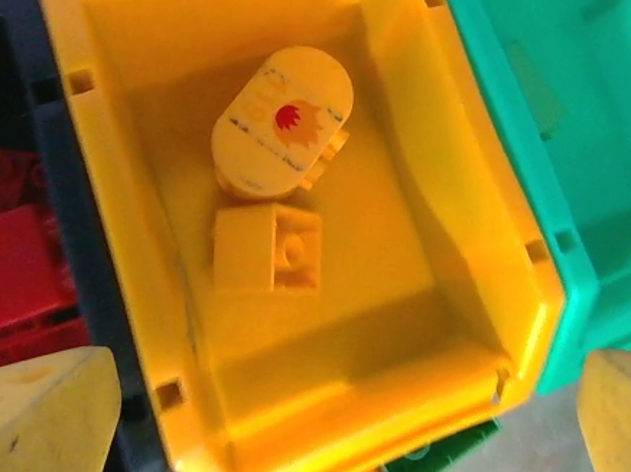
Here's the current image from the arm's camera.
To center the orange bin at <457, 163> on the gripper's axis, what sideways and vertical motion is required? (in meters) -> right by 0.037 m and down by 0.022 m
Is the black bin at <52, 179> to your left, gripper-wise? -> yes
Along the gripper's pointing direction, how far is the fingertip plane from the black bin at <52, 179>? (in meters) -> about 0.061 m
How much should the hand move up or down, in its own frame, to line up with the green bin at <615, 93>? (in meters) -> down by 0.033 m
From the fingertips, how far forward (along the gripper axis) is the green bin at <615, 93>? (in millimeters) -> about 195 mm
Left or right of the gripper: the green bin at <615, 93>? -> right
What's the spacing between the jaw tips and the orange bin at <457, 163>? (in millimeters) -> about 110 mm
